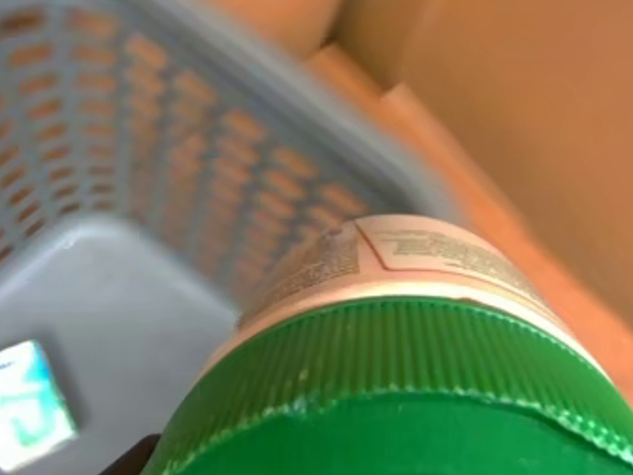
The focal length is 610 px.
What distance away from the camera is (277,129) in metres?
0.337

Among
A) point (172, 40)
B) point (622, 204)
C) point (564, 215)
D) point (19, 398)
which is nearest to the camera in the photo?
point (172, 40)

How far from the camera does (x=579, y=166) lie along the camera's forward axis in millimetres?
594

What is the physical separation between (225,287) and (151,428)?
0.398 feet

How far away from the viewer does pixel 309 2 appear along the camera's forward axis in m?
0.679

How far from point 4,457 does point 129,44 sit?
281 millimetres

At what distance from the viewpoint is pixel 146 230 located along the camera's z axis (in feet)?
1.696

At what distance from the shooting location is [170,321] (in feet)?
1.666

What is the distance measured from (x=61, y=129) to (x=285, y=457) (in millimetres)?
399

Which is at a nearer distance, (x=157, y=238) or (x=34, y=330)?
(x=34, y=330)

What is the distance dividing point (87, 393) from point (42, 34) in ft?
0.853

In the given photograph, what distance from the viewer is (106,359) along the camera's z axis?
1.588 ft

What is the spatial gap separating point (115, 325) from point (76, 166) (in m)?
0.126

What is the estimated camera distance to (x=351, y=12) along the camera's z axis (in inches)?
28.31

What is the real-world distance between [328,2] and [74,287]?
42.5cm

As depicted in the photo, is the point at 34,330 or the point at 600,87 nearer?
the point at 34,330

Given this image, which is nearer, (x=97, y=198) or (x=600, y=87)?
(x=97, y=198)

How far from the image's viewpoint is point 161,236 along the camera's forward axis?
1.681 feet

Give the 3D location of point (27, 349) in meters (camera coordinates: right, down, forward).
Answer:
(-0.200, 0.079, 0.447)

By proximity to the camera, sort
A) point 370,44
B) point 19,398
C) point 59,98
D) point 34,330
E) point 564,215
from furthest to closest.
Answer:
point 370,44 > point 564,215 > point 34,330 > point 19,398 > point 59,98

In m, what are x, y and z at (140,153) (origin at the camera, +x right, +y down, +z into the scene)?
(-0.120, -0.057, 0.438)

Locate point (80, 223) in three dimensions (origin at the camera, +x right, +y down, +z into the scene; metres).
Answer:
(-0.188, -0.011, 0.514)

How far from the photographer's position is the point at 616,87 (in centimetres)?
52.0
